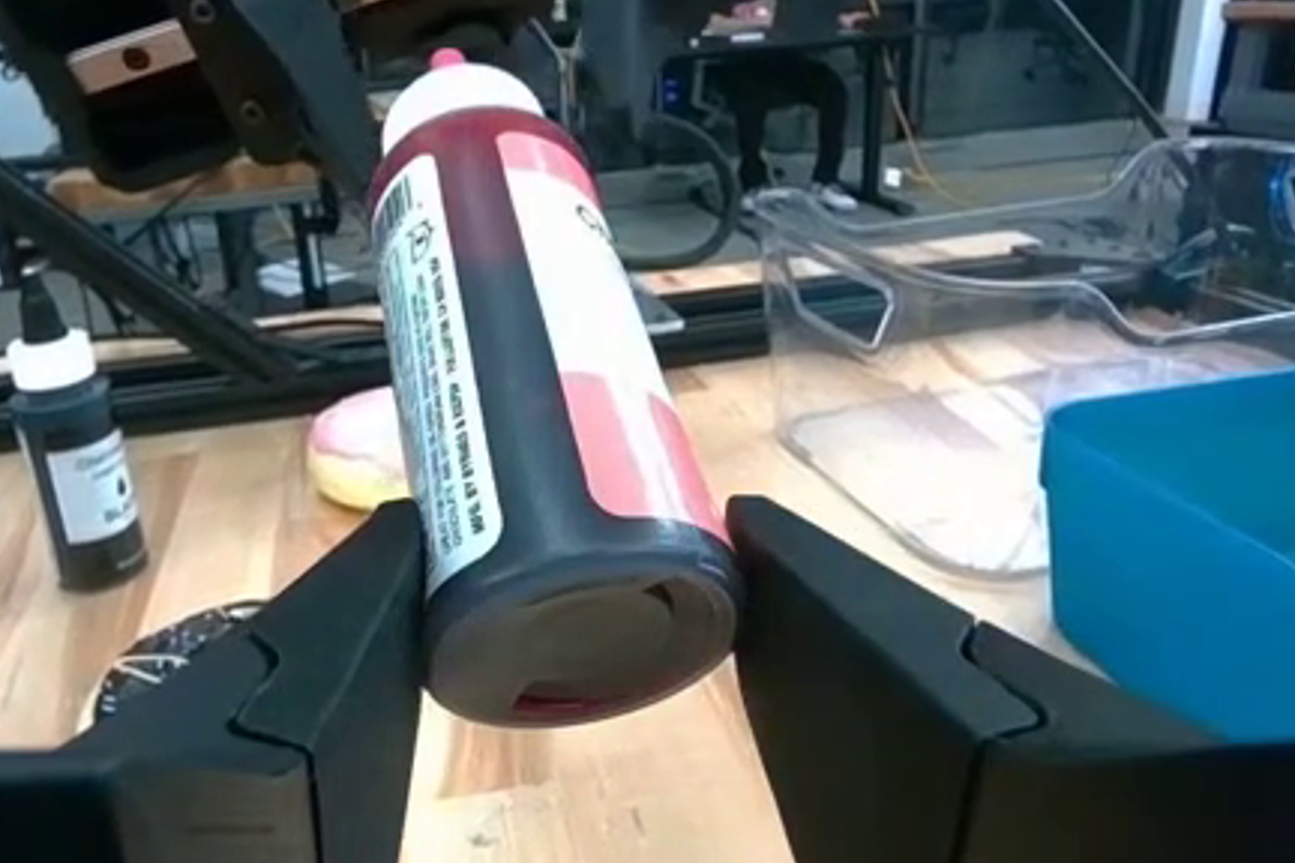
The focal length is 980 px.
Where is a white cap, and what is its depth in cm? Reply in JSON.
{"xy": [52, 364], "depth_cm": 33.8}
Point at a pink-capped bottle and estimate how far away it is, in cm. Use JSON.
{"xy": [586, 591], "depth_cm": 8.7}
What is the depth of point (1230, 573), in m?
0.223
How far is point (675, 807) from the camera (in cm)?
24.7
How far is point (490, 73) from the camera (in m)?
0.148
